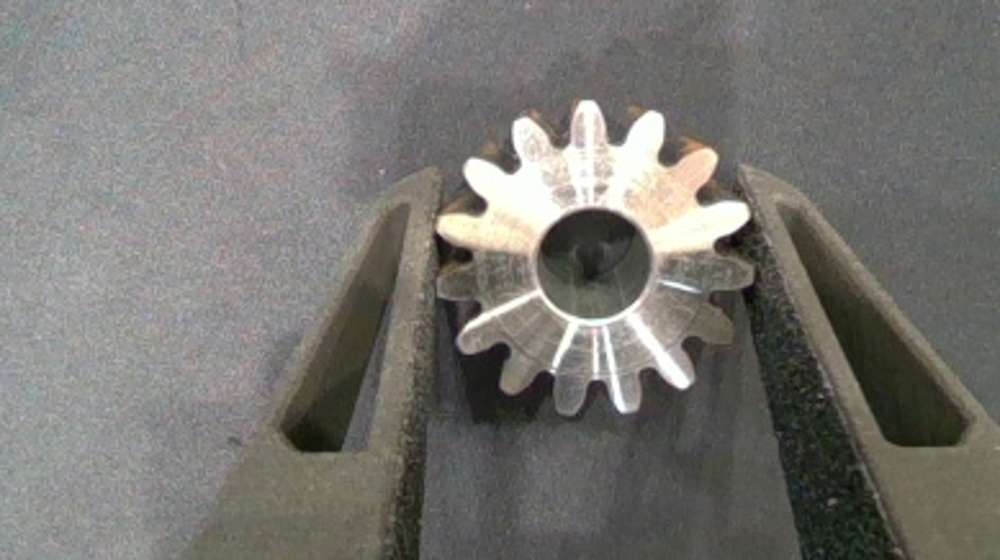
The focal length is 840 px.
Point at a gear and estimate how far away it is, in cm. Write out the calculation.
Location: (589, 276)
Edges: (587, 101), (599, 381)
Apparent size = sqrt((599 - 587)**2 + (381 - 101)**2) = 280 px
Physical size ~ 3.5 cm
Distance = focal length * physical size / apparent size = 840 * 3.5 / 280 = 10.5 cm
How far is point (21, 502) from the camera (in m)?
0.148
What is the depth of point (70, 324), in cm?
14.1
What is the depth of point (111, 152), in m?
0.135
